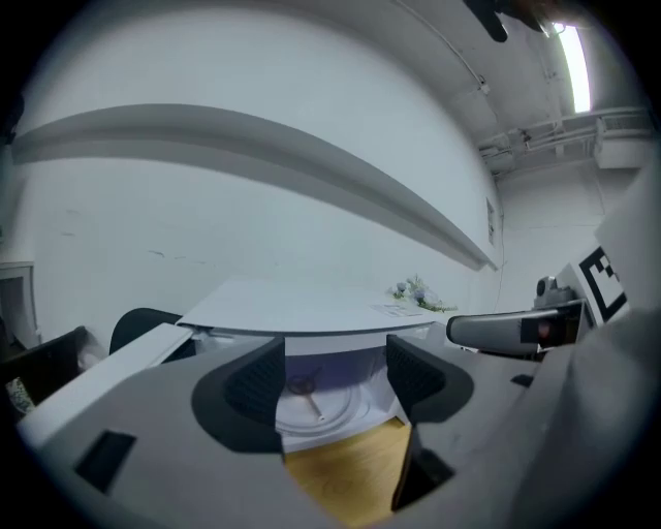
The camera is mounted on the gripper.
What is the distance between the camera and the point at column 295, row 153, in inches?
21.8 in.
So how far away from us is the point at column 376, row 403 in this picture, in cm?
25.5 cm.
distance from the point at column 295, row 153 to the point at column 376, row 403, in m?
About 0.837 m apart.
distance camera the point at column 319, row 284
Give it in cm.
Close to 65.3 cm.
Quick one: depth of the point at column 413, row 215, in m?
Roughly 0.898 m.
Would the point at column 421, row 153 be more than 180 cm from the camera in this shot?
No
